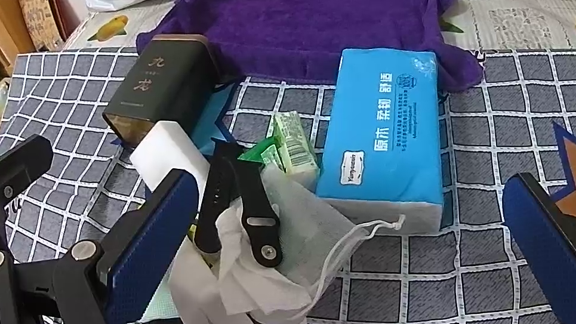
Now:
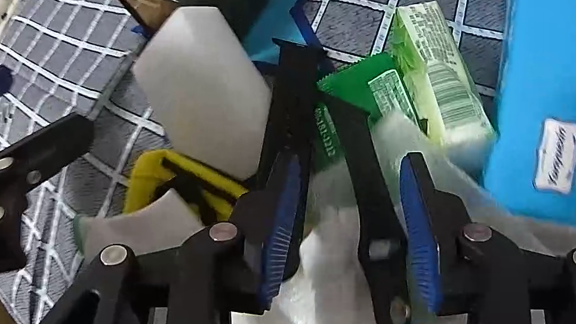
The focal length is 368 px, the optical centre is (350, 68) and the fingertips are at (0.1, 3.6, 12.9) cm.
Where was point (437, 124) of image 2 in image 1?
[289, 165]
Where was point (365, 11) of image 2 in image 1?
[259, 116]
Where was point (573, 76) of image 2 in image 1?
[361, 128]
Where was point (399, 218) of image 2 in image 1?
[274, 210]
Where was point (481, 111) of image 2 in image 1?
[312, 157]
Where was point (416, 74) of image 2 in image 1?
[282, 145]
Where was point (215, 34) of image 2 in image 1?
[179, 137]
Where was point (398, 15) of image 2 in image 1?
[275, 118]
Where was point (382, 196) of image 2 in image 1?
[267, 201]
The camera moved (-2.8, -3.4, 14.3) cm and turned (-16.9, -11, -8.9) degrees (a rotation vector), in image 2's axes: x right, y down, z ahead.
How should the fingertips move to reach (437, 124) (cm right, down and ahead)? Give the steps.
Match in image 1: (289, 165)
Lens distortion: small
Without the rotation = (289, 165) rotated by (16.9, 11, 8.9) degrees = (356, 49)
Parallax in x = 356 - 437 = -81 px
Pixels from centre = 356 - 350 = 6 px
Depth = (focal length * move right - pixels from centre * move ahead) / parallax = (368 * (-2.8) - 6 * 14.3) / (-81) = (-1030.4 - 85.8) / (-81) = -1116.2 / (-81) = 13.8 cm
Right of the camera = (x - centre x) * depth / focal length = (437 - 350) * 13.8 / 368 = 3.3 cm
Down from the camera = (y - centre y) * depth / focal length = (124 - 68) * 13.8 / 368 = 2.1 cm
Offset = (right, down, depth) - fingertips = (3.3, 2.1, 13.8) - (0.1, 3.6, 12.9) = (3.2, -1.5, 0.9) cm
Between the fingers? maybe
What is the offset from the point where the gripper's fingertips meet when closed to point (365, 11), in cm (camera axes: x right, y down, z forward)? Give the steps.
Match in image 1: (259, 116)
Lens distortion: too large to triangulate
Depth by eye ≈ 22.7 cm
Right of the camera = (x - centre x) * depth / focal length = (365 - 350) * 22.7 / 368 = 0.9 cm
Down from the camera = (y - centre y) * depth / focal length = (11 - 68) * 22.7 / 368 = -3.5 cm
Offset = (right, down, depth) - fingertips = (0.9, -3.5, 22.7) - (0.1, 3.6, 12.9) = (0.8, -7.1, 9.8) cm
Between the fingers? no
